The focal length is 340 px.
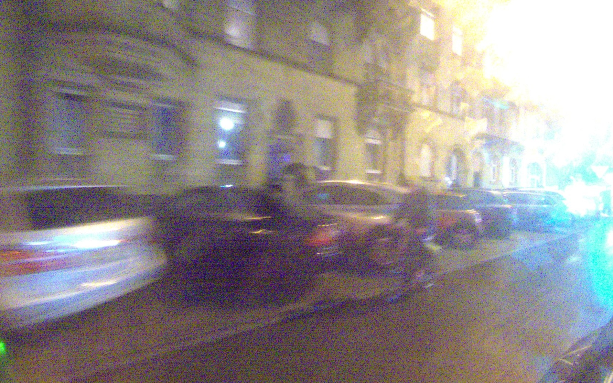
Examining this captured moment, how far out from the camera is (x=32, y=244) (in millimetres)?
2666

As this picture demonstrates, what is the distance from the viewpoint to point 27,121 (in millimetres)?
7577

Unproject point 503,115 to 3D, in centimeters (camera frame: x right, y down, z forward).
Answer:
(1434, -538, 2538)

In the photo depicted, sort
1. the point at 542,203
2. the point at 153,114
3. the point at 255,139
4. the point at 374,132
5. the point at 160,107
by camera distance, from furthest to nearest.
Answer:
the point at 374,132 > the point at 542,203 > the point at 255,139 > the point at 160,107 > the point at 153,114

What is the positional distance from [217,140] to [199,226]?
6.11 m

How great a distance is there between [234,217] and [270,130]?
7.41 m

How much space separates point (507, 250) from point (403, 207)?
5.26 meters

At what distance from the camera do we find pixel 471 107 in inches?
865

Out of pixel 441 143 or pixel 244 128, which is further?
pixel 441 143

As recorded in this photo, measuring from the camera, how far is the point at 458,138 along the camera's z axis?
20.9 meters

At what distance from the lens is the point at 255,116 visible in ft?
37.9

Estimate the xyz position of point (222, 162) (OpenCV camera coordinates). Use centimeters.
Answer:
(-272, -89, 1094)

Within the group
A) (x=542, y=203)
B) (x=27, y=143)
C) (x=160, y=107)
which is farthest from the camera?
(x=542, y=203)

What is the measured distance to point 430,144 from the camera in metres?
19.3

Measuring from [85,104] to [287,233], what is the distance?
23.5 feet

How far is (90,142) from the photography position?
8661mm

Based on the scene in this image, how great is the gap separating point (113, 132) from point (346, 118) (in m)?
8.98

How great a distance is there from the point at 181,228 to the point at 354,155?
35.1 feet

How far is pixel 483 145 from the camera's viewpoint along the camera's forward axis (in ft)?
75.9

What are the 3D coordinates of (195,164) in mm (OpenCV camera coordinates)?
(-3361, -776, 10217)

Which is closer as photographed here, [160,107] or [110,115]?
[110,115]

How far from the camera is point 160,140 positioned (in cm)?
1016

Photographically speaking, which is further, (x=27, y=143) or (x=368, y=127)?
(x=368, y=127)
